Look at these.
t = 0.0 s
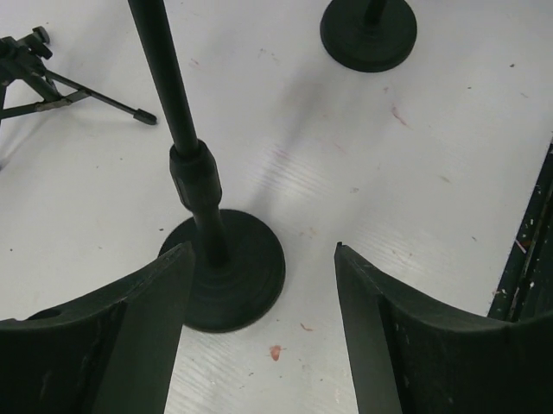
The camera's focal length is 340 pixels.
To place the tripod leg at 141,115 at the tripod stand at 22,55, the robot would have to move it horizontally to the left in the image.
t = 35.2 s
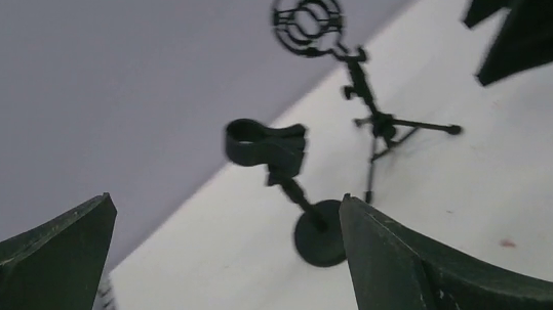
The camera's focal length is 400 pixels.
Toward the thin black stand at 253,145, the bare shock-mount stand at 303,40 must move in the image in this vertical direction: down.
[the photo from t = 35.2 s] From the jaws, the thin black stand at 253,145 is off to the right as seen in the photo.
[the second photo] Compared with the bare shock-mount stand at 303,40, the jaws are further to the left in the image.
